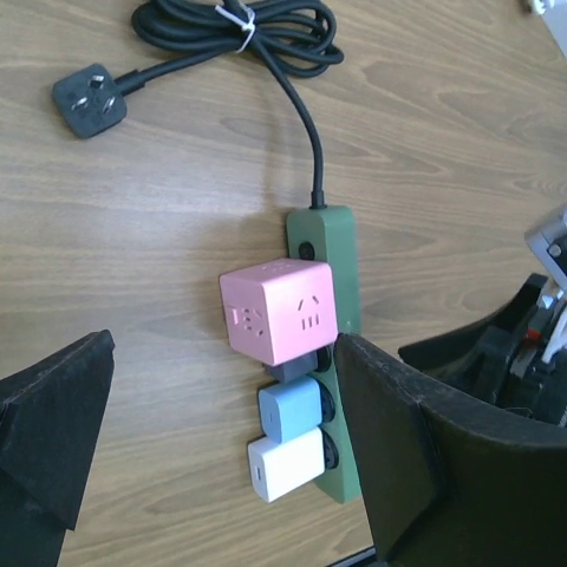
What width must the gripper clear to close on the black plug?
4.0 centimetres
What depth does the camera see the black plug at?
26.5 centimetres
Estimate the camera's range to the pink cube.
30.5 centimetres
